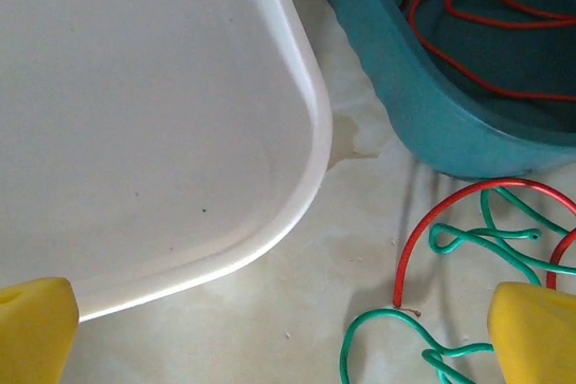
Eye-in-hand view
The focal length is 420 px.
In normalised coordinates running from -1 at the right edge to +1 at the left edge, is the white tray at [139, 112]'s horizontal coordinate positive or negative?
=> positive
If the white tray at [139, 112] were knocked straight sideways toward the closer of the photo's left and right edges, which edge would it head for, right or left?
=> left
